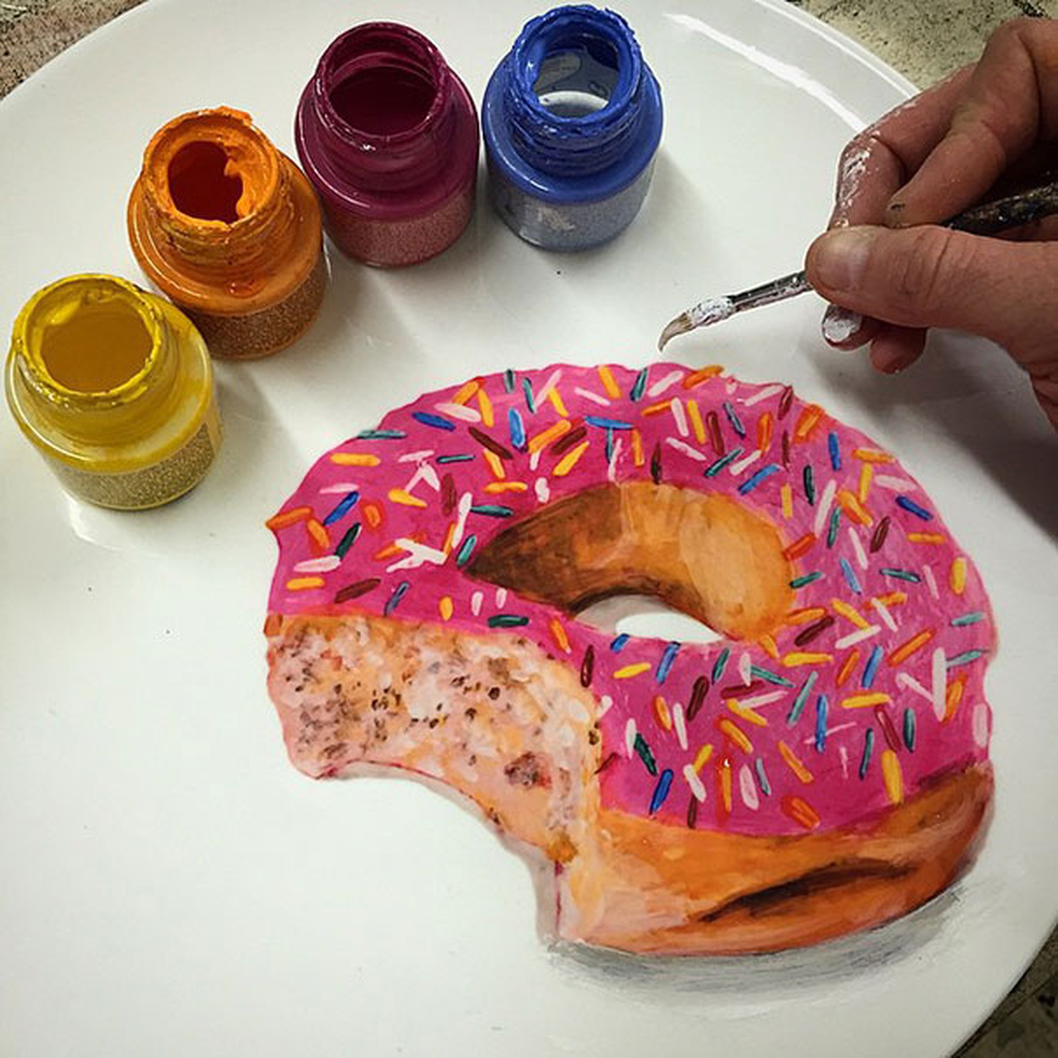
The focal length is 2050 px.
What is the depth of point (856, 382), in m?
0.53
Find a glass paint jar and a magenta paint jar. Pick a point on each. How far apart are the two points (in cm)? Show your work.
Glass paint jar: pixel (229, 233), depth ≈ 47.9 cm
Magenta paint jar: pixel (389, 146), depth ≈ 48.8 cm
Offset across the image ≈ 4.3 cm
Depth offset = 48.8 - 47.9 = 0.9 cm
Distance = √(offset across the image² + depth offset²) = √(4.3² + 0.9²) = 4.4 cm
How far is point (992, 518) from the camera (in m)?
0.53
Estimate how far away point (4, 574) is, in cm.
50.7
